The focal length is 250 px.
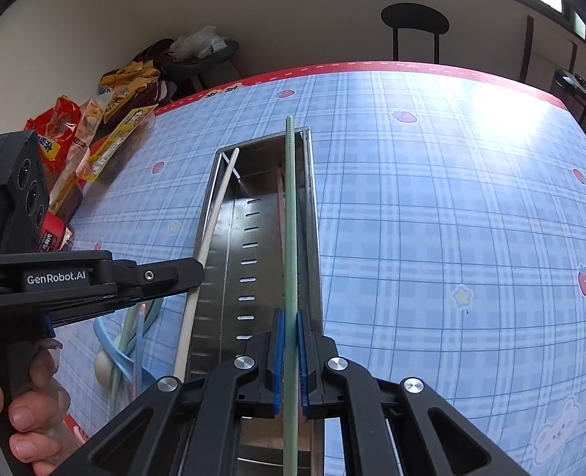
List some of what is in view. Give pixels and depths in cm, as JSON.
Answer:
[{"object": "cream chopstick", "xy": [206, 249], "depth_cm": 18.0}, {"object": "green chopstick", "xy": [291, 232], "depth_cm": 13.6}]

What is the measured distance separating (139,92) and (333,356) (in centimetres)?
92.9

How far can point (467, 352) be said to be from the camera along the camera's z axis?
12.9cm

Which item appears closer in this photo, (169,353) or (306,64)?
(169,353)

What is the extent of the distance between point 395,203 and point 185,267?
17.2 cm

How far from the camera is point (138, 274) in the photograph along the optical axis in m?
0.106

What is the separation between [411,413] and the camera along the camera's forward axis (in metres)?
0.053

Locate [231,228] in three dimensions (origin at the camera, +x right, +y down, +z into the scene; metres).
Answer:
(-0.058, -0.009, 0.232)

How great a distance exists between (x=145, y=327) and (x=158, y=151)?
0.299 m

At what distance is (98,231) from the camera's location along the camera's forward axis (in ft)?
1.052

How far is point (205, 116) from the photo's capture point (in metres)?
0.372

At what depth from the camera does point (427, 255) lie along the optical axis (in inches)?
6.79

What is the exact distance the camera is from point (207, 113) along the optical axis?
14.80 inches

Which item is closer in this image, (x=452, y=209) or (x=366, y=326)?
(x=366, y=326)

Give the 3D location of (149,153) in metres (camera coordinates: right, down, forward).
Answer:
(-0.255, -0.155, 0.375)

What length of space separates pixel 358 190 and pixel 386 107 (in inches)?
5.61

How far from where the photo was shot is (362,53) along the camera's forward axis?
840mm

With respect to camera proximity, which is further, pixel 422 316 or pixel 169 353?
pixel 169 353
